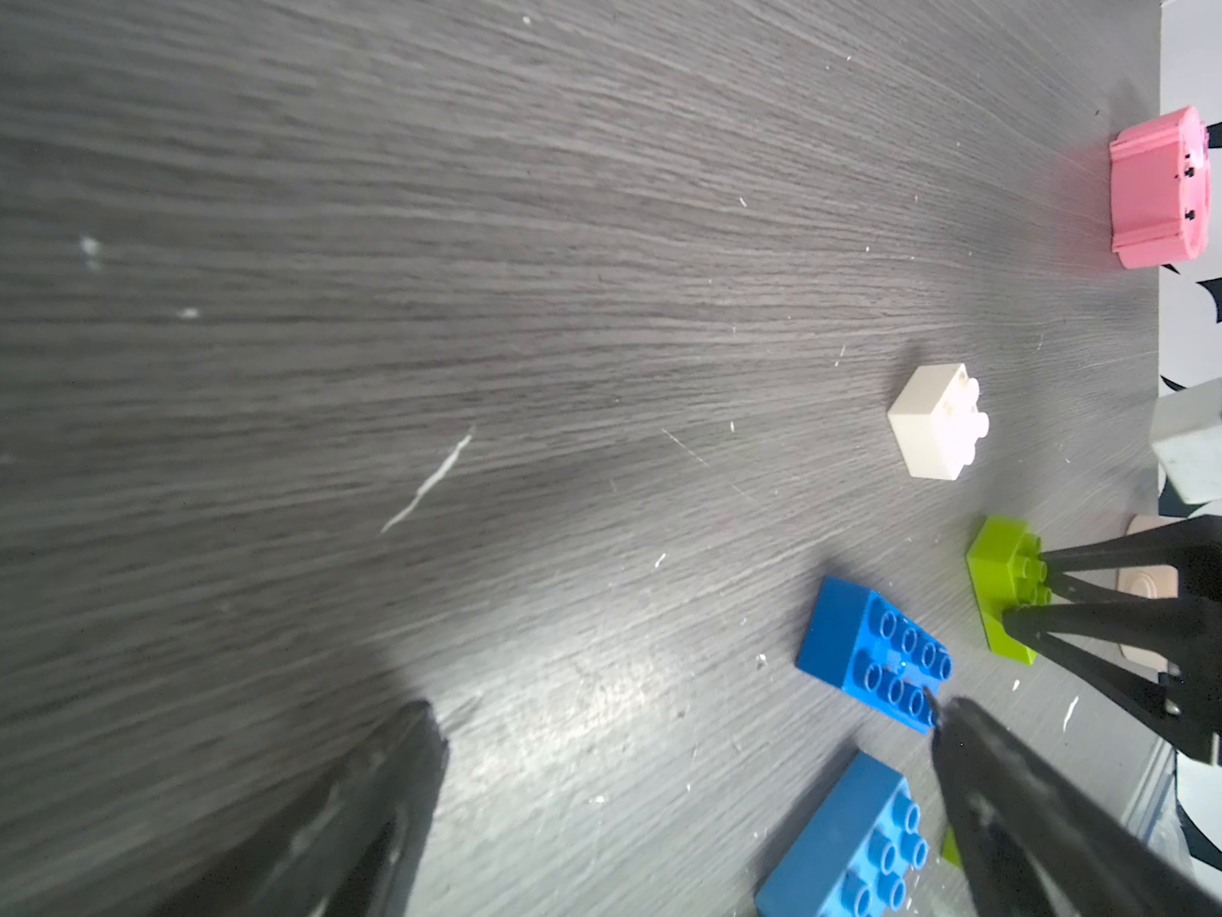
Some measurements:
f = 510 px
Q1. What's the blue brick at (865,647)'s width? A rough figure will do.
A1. 3 centimeters

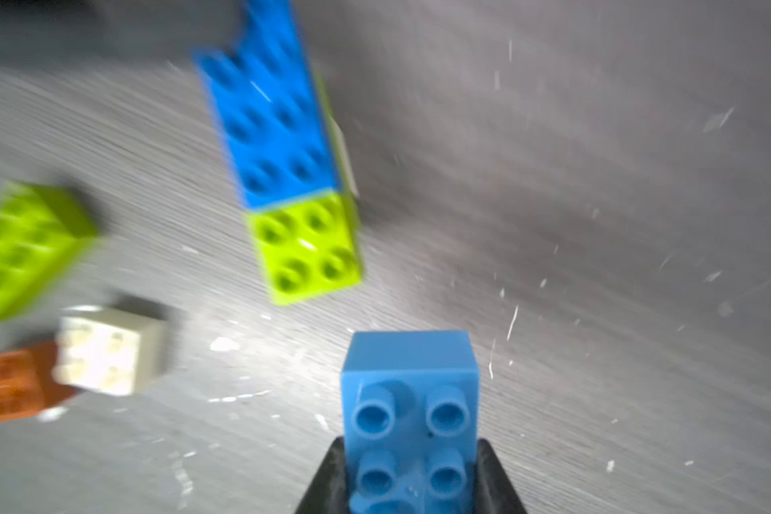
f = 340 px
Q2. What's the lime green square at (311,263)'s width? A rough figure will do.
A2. 3 centimeters

